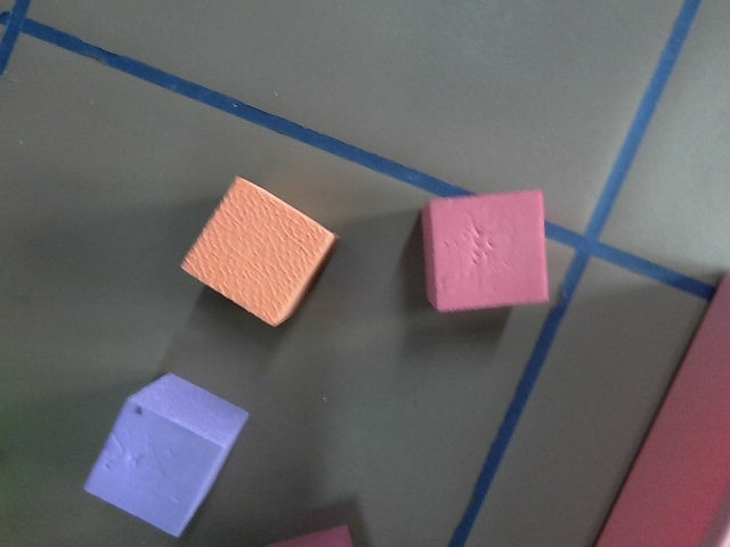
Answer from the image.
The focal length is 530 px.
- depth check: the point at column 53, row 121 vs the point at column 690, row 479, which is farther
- the point at column 53, row 121
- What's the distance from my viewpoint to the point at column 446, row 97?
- 33.6 cm
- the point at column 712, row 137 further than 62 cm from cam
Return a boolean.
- false
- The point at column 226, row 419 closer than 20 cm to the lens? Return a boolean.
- false
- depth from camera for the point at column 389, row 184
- 34.0 cm
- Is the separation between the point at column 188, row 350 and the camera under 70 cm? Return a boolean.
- true
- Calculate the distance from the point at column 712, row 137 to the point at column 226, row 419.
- 35.3 cm
